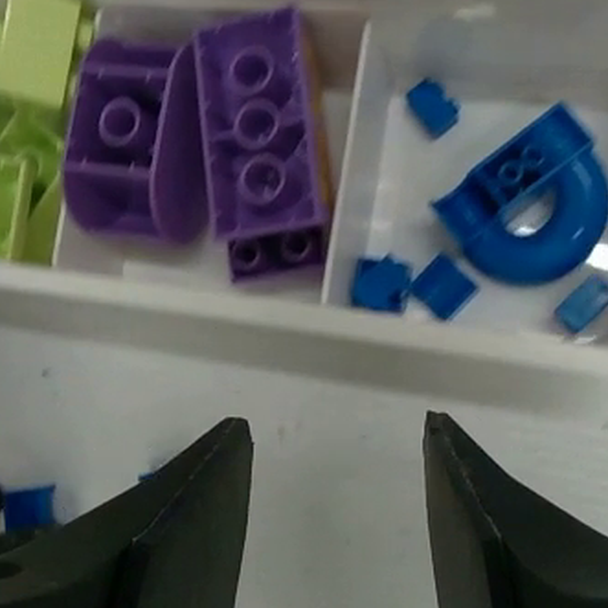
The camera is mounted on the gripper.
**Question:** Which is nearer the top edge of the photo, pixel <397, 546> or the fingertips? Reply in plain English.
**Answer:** The fingertips are closer to the top edge than pixel <397, 546>.

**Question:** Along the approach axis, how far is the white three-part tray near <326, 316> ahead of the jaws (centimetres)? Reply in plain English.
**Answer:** The white three-part tray near <326, 316> lies ahead of the gripper tips, along the gripper axis, by 3.6 centimetres.

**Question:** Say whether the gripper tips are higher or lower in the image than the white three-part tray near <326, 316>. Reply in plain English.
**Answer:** In the image, the gripper tips appear lower than the white three-part tray near <326, 316>.

